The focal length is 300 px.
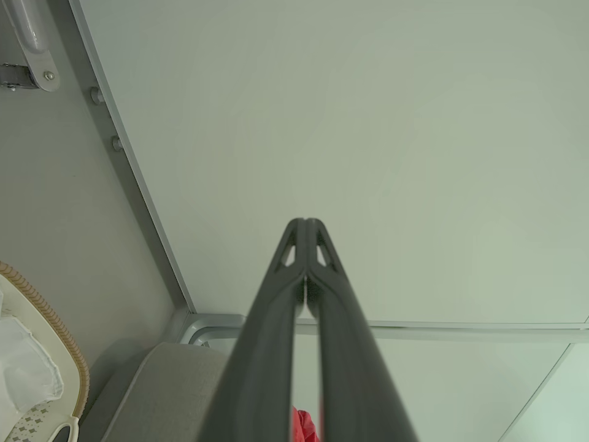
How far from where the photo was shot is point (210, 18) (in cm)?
48.6

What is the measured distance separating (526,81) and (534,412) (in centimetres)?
117.6

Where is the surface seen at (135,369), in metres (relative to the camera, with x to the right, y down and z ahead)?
(-0.338, 0.317, 0.635)

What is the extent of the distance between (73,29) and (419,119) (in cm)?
70.8

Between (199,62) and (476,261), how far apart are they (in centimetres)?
74.1

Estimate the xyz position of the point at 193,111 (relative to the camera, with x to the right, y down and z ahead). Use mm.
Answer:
(-199, -218, 582)

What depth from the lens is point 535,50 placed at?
1.441 feet

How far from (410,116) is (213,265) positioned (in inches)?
24.07

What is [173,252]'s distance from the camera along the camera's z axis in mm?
815

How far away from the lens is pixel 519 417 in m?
1.06

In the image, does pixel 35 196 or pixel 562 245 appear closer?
pixel 35 196

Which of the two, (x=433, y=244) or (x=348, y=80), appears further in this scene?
(x=433, y=244)

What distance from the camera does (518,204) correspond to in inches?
23.57

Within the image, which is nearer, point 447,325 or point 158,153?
point 158,153

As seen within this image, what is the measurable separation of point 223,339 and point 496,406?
994mm

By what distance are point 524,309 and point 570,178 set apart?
40.0cm

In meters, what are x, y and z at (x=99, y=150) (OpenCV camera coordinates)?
(-0.436, -0.160, 0.656)

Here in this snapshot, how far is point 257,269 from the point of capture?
0.82 m

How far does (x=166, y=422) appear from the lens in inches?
21.23

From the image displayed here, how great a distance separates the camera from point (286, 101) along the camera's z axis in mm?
554

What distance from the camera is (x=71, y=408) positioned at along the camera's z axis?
1.390 feet

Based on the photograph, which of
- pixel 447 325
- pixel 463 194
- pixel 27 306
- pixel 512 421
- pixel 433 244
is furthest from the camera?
pixel 512 421

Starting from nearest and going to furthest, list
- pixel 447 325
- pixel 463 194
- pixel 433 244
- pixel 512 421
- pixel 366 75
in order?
pixel 366 75, pixel 463 194, pixel 433 244, pixel 447 325, pixel 512 421
